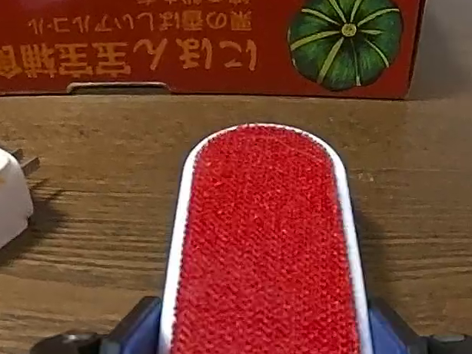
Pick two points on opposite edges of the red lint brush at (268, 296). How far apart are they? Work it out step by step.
Actual size ≈ 4.8 cm
Edge pixels: (162, 296), (367, 296)
Apparent size = 367 - 162 = 205 px
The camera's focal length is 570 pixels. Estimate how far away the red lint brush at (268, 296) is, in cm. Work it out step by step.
Distance = focal length × actual size / apparent size = 570 × 4.8 / 205 = 13.3 cm
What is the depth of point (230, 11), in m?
0.278
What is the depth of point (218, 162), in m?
0.167
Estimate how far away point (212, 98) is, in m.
0.305
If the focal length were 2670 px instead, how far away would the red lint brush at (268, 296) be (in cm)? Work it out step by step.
Distance = focal length × actual size / apparent size = 2670 × 4.8 / 205 = 62.5 cm
